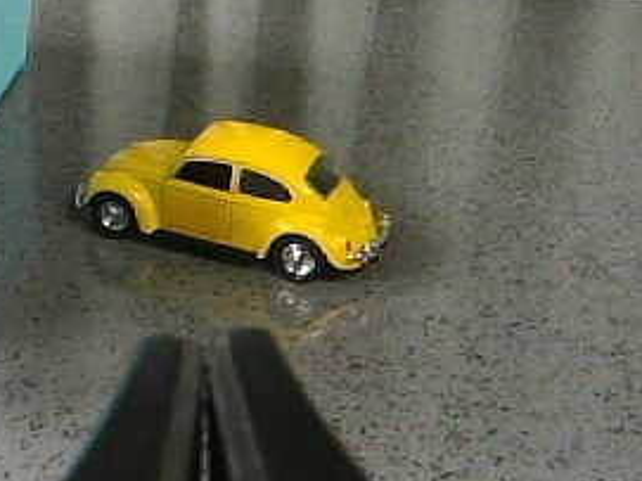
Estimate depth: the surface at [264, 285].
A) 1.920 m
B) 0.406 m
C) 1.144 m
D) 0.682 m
B) 0.406 m
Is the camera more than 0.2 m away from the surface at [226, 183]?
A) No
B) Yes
B) Yes
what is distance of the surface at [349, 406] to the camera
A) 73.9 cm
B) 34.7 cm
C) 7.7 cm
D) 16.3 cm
B) 34.7 cm
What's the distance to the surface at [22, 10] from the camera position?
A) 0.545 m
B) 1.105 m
A) 0.545 m
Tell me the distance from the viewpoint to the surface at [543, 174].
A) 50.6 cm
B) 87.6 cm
A) 50.6 cm
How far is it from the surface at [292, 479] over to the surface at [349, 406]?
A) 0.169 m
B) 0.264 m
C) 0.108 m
B) 0.264 m
